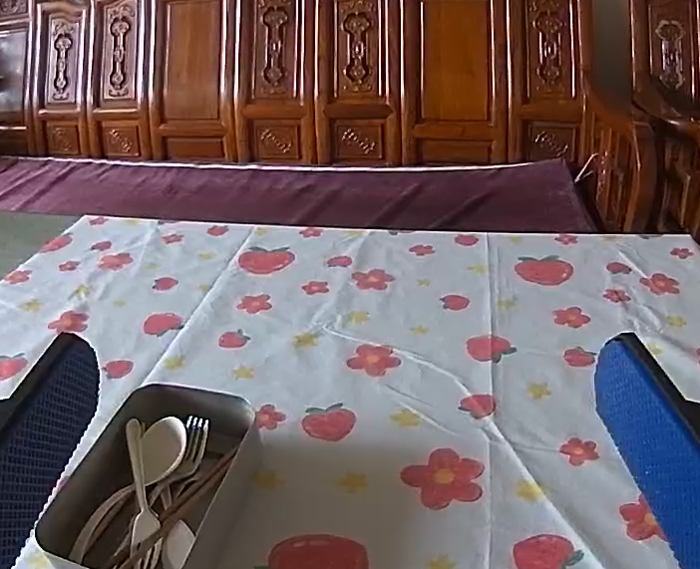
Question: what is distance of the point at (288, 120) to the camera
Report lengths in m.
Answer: 1.554 m or so.

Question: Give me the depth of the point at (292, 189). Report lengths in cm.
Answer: I'd say 138.6 cm.

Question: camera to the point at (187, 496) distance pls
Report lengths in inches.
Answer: The depth is 18.6 in.

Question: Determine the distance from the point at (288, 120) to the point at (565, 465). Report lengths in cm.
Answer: It comes to 125.5 cm.

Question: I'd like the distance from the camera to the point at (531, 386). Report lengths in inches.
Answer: 23.8 in.

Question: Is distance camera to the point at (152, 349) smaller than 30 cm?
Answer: no

